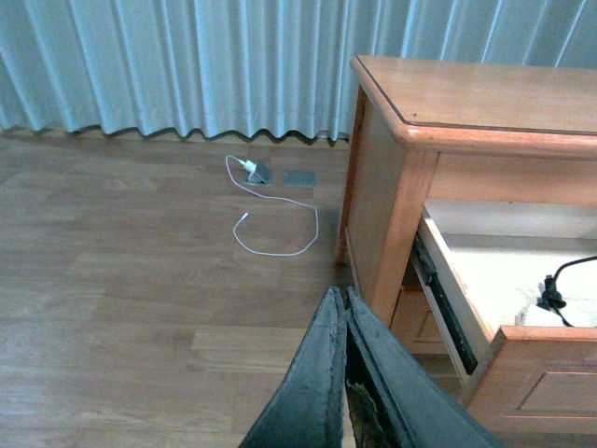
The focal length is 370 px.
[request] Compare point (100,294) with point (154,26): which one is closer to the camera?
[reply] Point (100,294).
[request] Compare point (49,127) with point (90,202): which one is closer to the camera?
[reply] Point (90,202).
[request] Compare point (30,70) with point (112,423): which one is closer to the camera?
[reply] Point (112,423).
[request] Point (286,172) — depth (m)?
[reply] Around 1.46 m.
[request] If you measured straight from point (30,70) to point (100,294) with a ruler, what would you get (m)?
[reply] Around 1.19 m.
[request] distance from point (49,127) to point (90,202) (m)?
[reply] Around 0.72 m.
